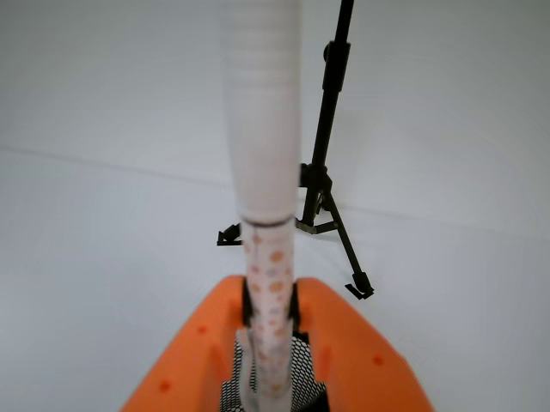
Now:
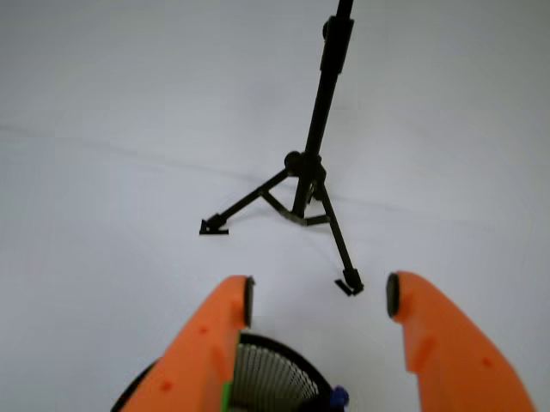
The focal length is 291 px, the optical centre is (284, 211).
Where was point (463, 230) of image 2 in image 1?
[470, 233]
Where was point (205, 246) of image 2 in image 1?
[222, 257]
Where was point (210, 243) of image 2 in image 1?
[226, 253]
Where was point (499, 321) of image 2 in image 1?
[508, 319]
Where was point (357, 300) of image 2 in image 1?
[368, 303]
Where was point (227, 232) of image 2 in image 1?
[241, 242]
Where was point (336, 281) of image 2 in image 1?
[346, 286]
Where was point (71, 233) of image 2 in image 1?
[98, 248]
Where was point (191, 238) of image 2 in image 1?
[207, 249]
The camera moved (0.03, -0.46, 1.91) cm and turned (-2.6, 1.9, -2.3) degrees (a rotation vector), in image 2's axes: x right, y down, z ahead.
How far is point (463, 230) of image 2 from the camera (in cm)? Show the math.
Match in image 1: (470, 233)
Lens distortion: small
Without the rotation = (470, 233) rotated by (2.6, -1.9, 2.3) degrees = (455, 227)
Shift in x = 455 - 463 = -8 px, too small to triangulate
Depth by eye: about 40.4 cm
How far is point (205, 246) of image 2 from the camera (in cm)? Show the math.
Match in image 1: (222, 257)
Lens distortion: small
Without the rotation = (222, 257) rotated by (2.6, -1.9, 2.3) degrees = (211, 241)
Shift in x = 211 - 205 = 6 px, too small to triangulate
Depth by eye: about 31.3 cm
